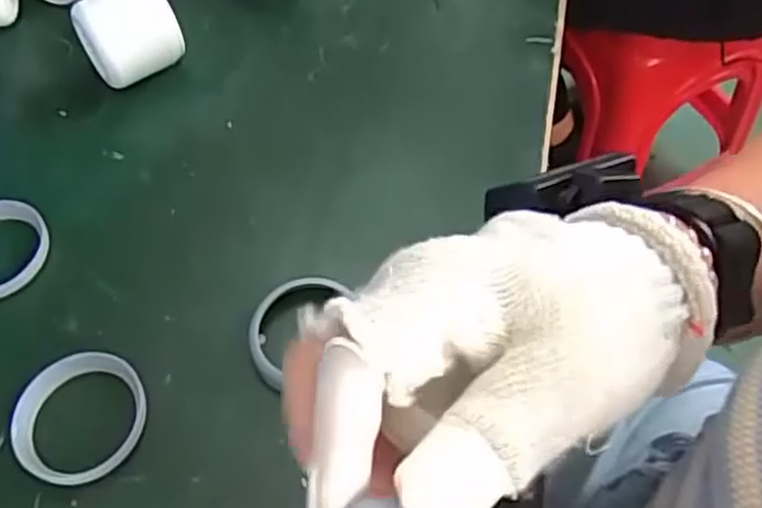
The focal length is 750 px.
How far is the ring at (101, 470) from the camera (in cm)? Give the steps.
Endpoints: (10, 420), (146, 420)
True size ≈ 6.4 cm
Size in pixels = 146 − 10 = 136 px
Depth = focal length × true size / size in pixels = 750 × 6.4 / 136 = 35.3 cm
